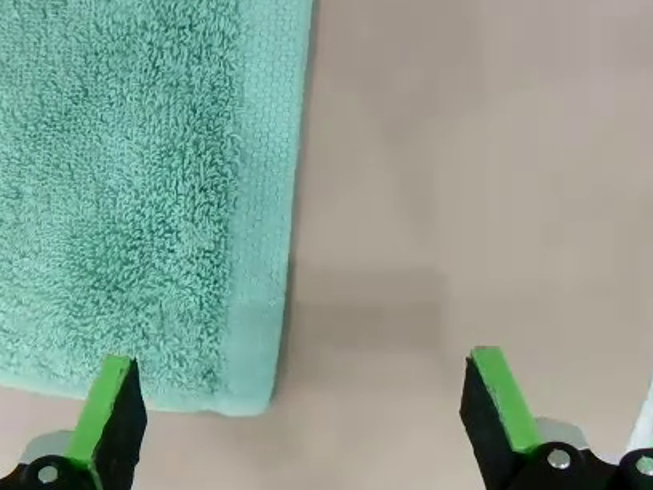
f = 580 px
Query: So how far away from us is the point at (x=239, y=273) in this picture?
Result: It's roughly 6.6 inches from the lens.
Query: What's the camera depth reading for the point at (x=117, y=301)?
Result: About 6.7 inches from the camera.
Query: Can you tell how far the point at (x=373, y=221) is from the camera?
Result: About 6.5 inches from the camera.
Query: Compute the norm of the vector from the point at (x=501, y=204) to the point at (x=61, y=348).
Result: The distance is about 5.7 inches.
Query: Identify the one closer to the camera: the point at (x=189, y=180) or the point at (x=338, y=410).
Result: Going with the point at (x=189, y=180).
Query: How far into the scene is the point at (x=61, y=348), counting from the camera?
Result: It's 6.9 inches away.
